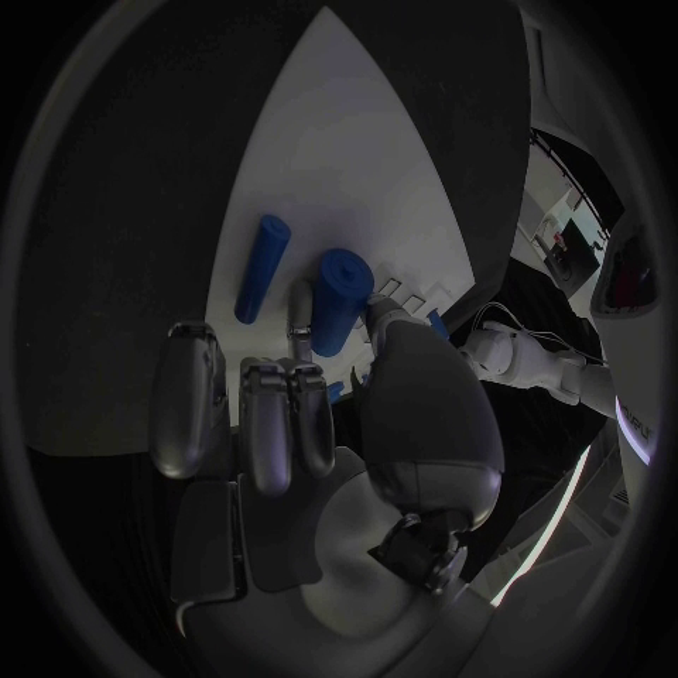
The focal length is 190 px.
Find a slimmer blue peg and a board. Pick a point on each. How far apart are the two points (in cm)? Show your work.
Slimmer blue peg: at (260, 264), depth ≈ 7.7 cm
Board: at (353, 157), depth ≈ 7.1 cm
Offset across the image ≈ 5.7 cm
Depth offset = 7.7 − 7.1 = 0.6 cm
Straight-line distance = √(offset across the image² + depth offset²) = √(5.7² + 0.6²) = 5.7 cm
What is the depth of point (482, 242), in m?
0.190
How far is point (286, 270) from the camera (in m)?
0.105
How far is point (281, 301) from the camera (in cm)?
12.4
